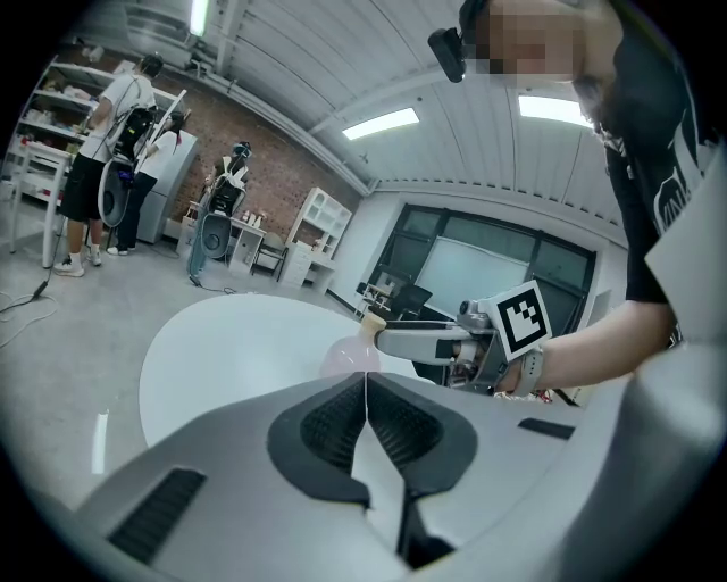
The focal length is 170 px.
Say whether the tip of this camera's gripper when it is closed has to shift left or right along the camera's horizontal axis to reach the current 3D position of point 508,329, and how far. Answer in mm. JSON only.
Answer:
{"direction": "right", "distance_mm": 128}

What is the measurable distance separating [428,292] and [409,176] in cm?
235.2

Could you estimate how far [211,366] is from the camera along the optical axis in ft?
0.47

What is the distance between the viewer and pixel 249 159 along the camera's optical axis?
2.13 metres

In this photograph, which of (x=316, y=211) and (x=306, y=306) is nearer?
(x=306, y=306)

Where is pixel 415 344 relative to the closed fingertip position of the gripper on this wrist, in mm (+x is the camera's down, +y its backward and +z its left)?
(3, -59, -44)

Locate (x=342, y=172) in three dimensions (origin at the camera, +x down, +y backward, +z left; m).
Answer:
(-2.378, -3.031, 0.443)

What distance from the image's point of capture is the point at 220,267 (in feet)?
6.83

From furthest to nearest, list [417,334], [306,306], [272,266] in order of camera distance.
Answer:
[272,266], [306,306], [417,334]

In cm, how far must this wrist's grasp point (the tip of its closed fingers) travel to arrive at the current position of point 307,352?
21.4

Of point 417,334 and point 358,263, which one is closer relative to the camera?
point 417,334

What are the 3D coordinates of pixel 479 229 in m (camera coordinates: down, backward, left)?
(-1.068, -2.554, -1.997)

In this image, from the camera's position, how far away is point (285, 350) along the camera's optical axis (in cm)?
26.0

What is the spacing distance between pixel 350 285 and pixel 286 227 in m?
1.74

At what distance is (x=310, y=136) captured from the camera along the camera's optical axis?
2276 millimetres

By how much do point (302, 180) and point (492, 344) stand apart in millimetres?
3770

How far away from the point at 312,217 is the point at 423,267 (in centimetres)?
231.2

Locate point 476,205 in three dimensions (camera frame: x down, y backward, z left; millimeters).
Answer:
(-1391, -2333, -1819)

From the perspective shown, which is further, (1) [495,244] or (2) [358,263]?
(2) [358,263]

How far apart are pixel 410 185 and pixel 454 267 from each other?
5.957 ft

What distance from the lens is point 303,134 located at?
2.20 m

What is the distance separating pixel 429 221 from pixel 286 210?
2799 millimetres

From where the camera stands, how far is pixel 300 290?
306.7 centimetres

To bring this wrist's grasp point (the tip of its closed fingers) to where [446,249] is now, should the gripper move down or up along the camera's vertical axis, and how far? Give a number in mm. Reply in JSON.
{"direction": "up", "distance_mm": 780}

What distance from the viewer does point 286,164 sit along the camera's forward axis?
2.57 m

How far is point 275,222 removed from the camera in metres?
2.90

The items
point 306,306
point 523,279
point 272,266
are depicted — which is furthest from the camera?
point 272,266
